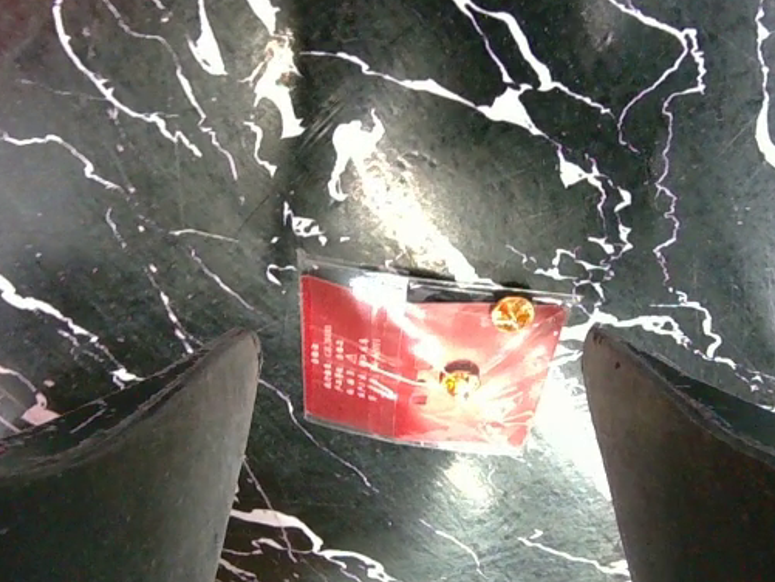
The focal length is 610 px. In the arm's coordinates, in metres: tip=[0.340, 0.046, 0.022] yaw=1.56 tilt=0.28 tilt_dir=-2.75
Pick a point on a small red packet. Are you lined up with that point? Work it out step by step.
Small red packet: at (432, 359)
Where the gripper would land: (428, 313)
Offset right in the image ≈ 0.001 m
Offset up in the image ≈ -0.017 m
Image right, in the arm's axes = (cos(yaw), sin(yaw)) = (cos(1.56), sin(1.56)) = (0.011, 1.000)
Image up, in the arm's axes = (-sin(yaw), cos(yaw)) = (-1.000, 0.011)
Move = offset right * image right + offset up * image up = 0.001 * (0.011, 1.000) + (-0.017) * (-1.000, 0.011) = (0.017, 0.001) m
Goal = tip + move = (0.340, 0.046) + (0.017, 0.001) = (0.357, 0.047) m
Length of the move = sqrt(0.017^2 + 0.001^2) = 0.017 m
Lined up (within 0.02 m)? 0.017 < 0.02, so yes
